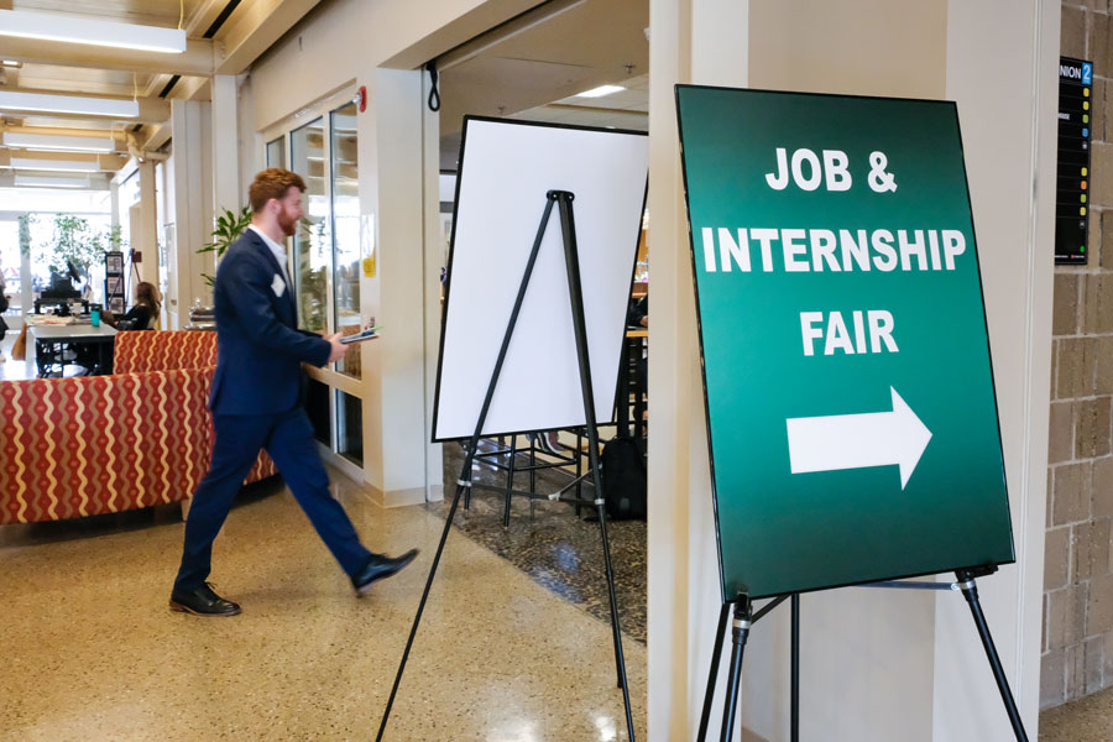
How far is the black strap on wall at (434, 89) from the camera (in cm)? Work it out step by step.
Edge pixels: (432, 59), (434, 112)
True size ≈ 28.9 cm
Size in pixels = sqrt((434 - 432)^2 + (112 - 59)^2) = 53 px
Focal length ≈ 920 px
Depth = focal length * true size / size in pixels = 920 * 28.9 / 53 = 501.7 cm
